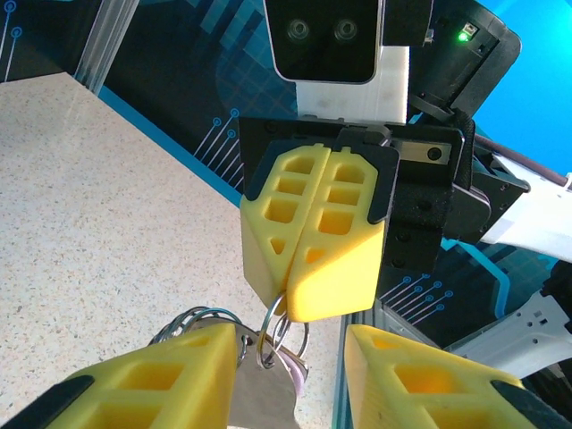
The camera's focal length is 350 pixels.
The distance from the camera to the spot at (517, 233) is 0.264 meters.
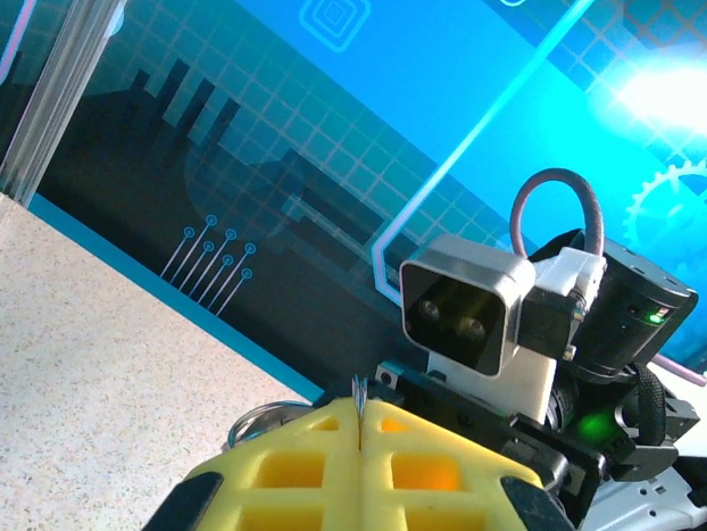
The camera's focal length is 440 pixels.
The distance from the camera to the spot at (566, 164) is 0.611 meters.
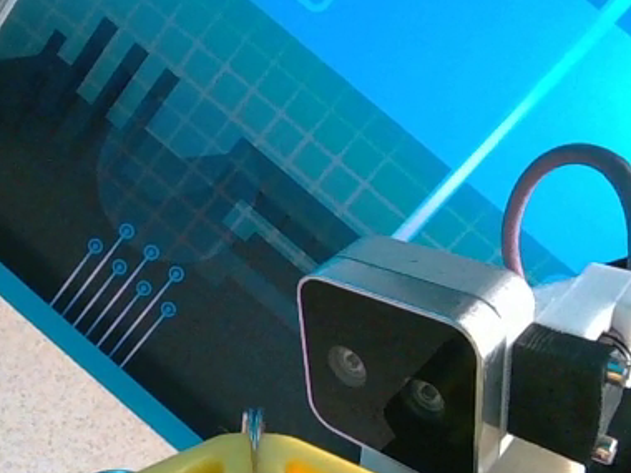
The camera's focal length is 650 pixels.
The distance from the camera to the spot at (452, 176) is 0.654 meters.
